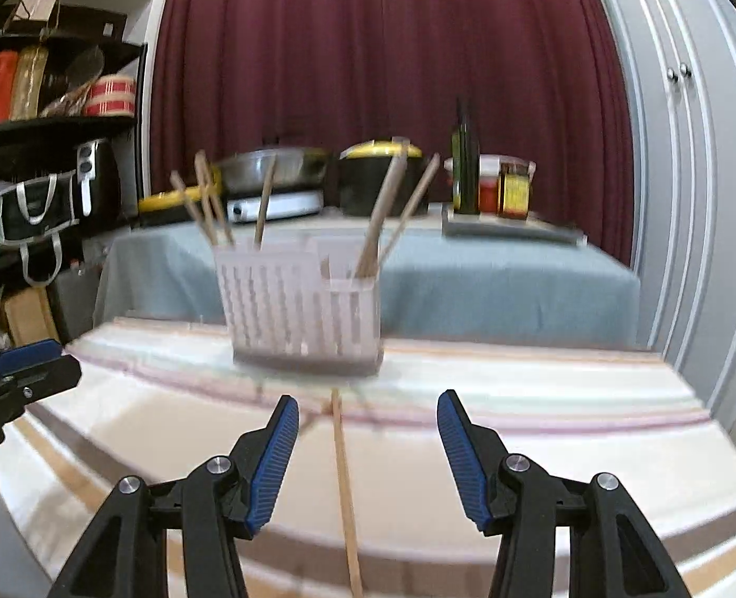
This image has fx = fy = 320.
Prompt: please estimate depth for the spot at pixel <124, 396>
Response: Around 0.292 meters.

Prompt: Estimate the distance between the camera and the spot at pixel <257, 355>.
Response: Around 0.356 meters.

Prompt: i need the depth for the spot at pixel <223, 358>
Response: Around 0.386 meters.

